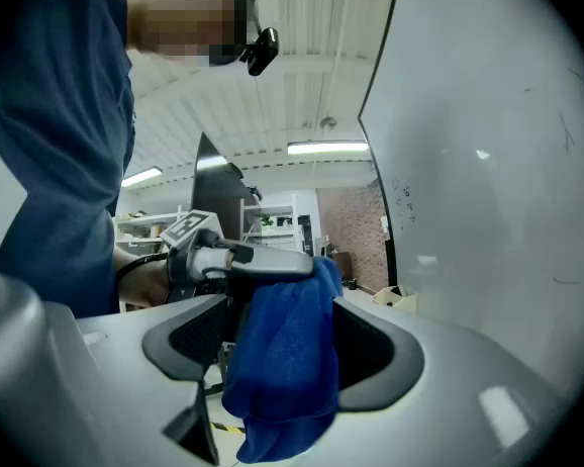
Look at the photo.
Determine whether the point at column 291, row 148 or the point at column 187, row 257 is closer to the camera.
The point at column 187, row 257.
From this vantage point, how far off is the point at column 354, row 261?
4.03 meters.
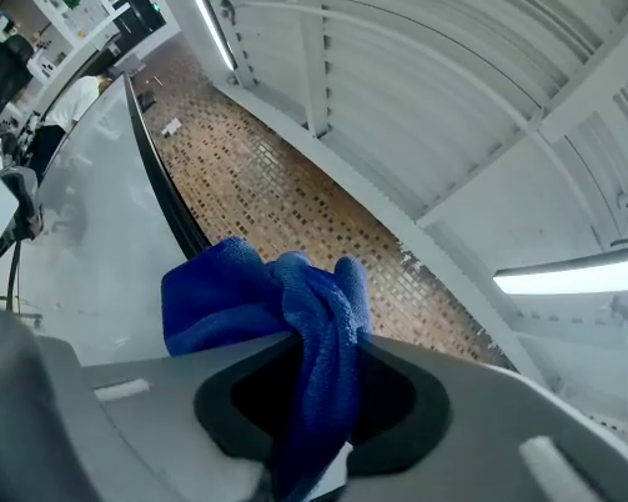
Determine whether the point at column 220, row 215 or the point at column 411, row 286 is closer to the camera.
The point at column 411, row 286.
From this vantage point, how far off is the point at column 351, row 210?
1.69 meters.
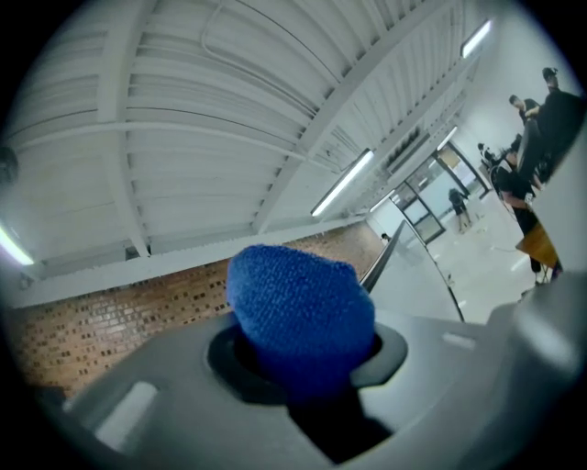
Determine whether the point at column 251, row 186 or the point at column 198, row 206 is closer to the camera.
The point at column 198, row 206.
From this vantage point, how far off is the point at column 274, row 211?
1.79 meters.
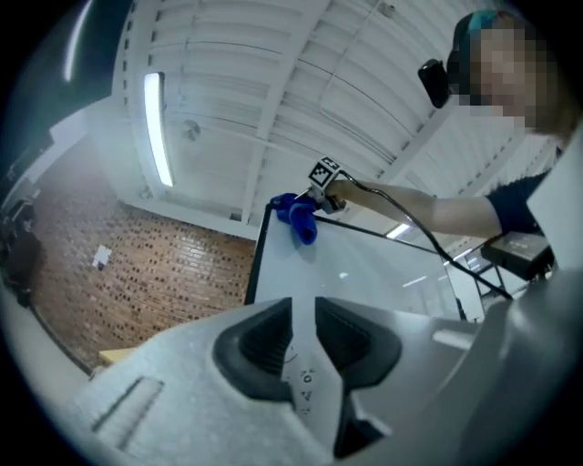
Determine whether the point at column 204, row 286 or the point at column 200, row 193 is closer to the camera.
The point at column 204, row 286.
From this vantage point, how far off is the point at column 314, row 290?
0.30 meters.
